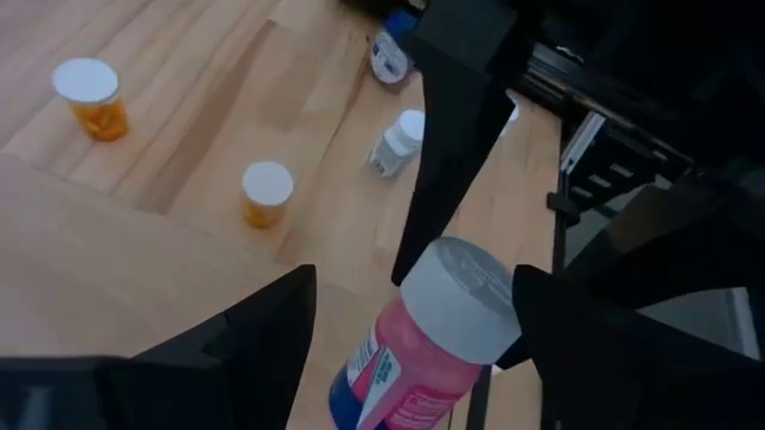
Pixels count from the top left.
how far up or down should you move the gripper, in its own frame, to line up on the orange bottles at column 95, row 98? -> Up by 4.1 cm.
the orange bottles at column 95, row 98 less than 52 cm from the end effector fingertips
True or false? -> True.
